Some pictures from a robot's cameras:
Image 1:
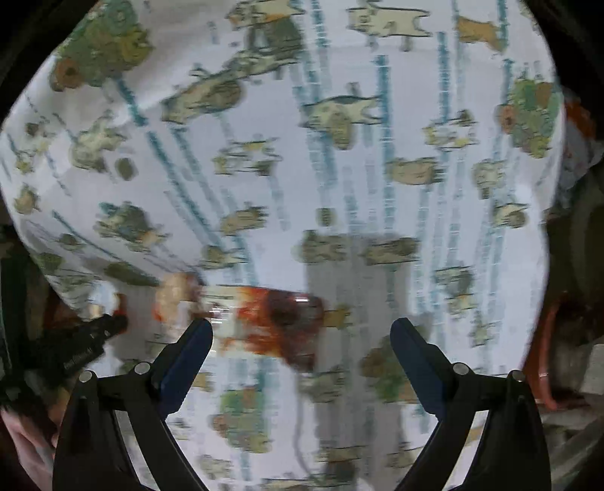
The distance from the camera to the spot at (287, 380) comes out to 0.190 meters.
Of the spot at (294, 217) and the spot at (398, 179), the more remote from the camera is the spot at (294, 217).
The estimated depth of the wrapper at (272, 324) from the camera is 0.206 meters.
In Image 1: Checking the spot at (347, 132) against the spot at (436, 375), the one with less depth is the spot at (436, 375).
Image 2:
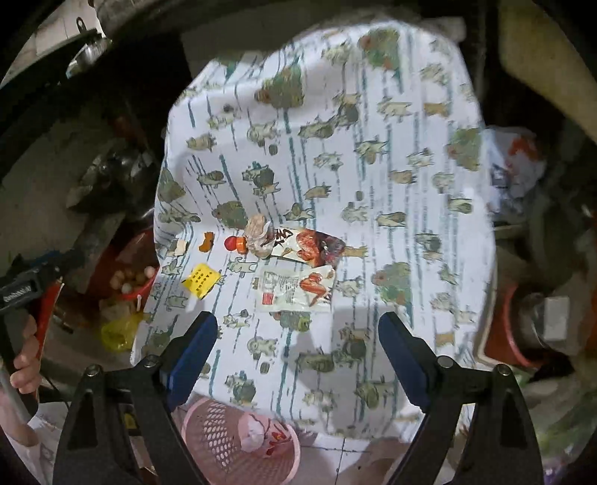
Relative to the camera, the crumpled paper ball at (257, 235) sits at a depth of 0.362 meters.
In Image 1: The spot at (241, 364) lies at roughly 0.201 meters from the camera.
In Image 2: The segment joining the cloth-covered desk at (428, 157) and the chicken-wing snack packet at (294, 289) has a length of 0.294 meters.
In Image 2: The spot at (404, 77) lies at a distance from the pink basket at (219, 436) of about 0.795 meters.
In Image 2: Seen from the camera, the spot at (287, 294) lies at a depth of 0.337 meters.
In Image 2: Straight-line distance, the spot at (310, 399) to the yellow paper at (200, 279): 0.271 meters.
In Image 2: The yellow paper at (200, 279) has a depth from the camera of 0.383 meters.
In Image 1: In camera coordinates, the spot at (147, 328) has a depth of 0.227 meters.
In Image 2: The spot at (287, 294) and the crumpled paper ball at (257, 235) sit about 0.104 meters from each other.
